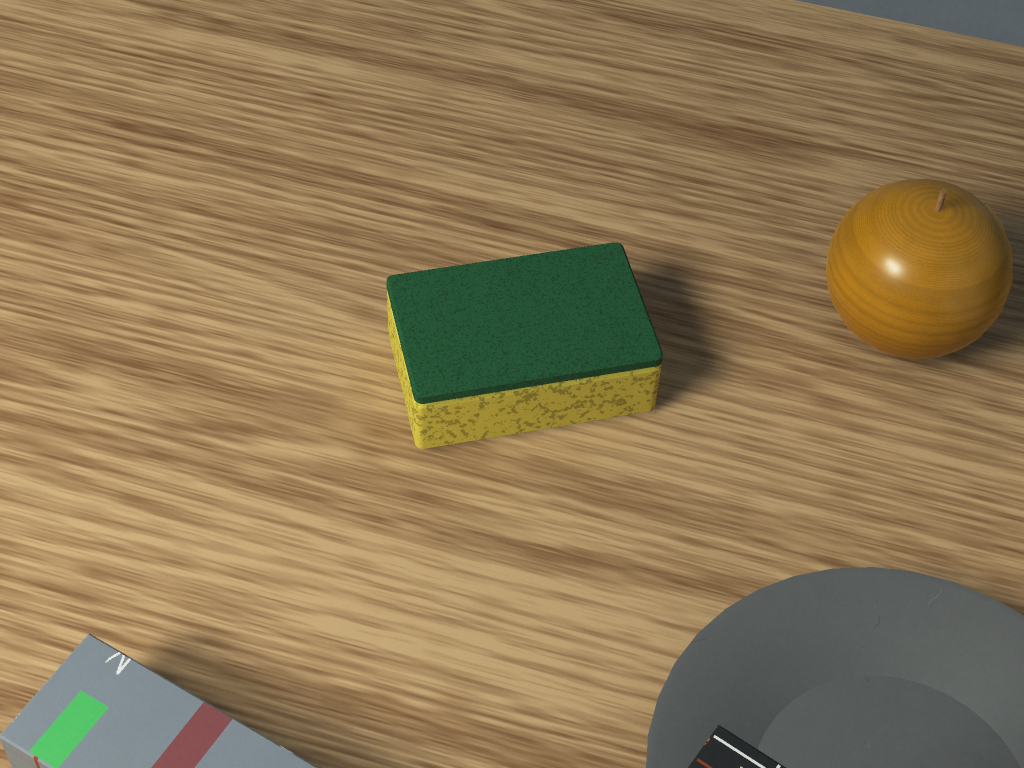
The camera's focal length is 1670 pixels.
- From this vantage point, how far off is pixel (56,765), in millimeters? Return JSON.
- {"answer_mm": 537}
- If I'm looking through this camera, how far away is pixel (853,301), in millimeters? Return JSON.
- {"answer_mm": 672}
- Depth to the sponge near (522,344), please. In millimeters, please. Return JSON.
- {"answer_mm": 654}
